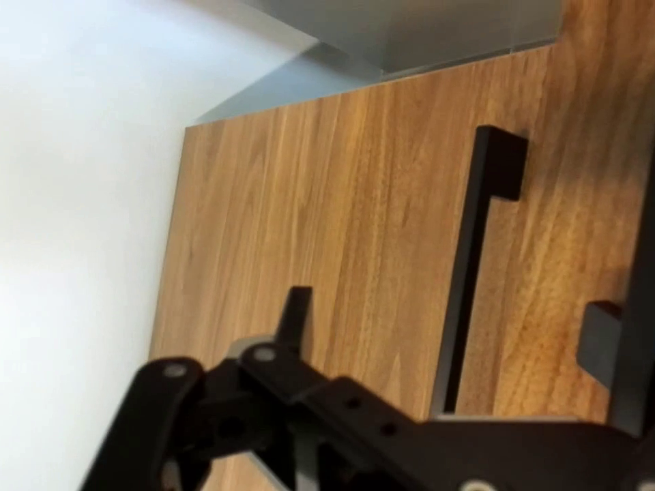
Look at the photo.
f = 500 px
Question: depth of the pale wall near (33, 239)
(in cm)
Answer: 66.1 cm

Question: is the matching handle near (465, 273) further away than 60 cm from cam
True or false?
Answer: false

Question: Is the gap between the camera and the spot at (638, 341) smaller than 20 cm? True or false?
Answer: true

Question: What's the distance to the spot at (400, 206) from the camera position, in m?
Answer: 0.345 m

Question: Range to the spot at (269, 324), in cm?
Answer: 47.0 cm

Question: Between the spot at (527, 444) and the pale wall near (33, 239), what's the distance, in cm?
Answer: 70.8 cm

